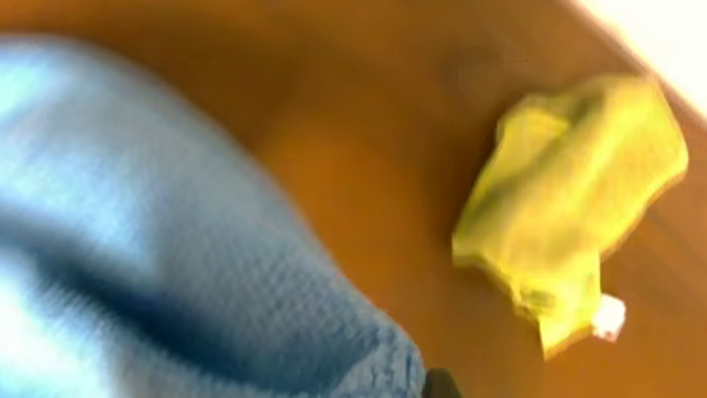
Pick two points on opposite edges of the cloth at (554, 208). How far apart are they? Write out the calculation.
Physical span ≈ 15.2 cm
Opposite edges: (506, 287), (635, 77)
Span in pixels = √((635 − 506)² + (287 − 77)²) = 246 px
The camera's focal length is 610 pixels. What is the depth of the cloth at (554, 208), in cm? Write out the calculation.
Distance = focal length × physical span ÷ span in pixels = 610 × 15.2 ÷ 246 = 37.7 cm
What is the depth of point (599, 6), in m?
0.423
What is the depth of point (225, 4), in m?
0.290
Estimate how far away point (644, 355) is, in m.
0.486
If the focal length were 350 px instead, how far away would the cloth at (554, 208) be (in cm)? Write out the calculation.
Distance = focal length × physical span ÷ span in pixels = 350 × 15.2 ÷ 246 = 21.6 cm
